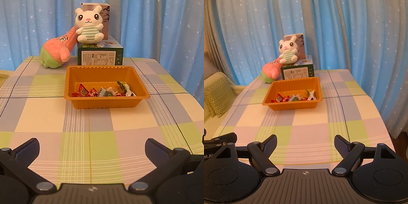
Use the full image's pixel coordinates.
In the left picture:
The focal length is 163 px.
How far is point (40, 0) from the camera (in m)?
0.877
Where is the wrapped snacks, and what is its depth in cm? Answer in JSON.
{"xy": [103, 92], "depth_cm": 57.8}
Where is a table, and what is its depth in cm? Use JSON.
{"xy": [88, 123], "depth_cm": 48.5}
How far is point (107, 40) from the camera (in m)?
0.779
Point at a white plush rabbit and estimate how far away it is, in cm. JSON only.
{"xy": [89, 25], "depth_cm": 66.1}
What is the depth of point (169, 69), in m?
1.056
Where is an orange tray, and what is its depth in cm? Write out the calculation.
Location: (106, 104)
Edges: (65, 87), (145, 86)
Span in pixels = √((145 - 65)² + (87 - 86)²) = 80 px
Physical span ≈ 27.5 cm
Distance from the camera = focal length · physical span / span in pixels = 163 · 27.5 / 80 = 56.0 cm
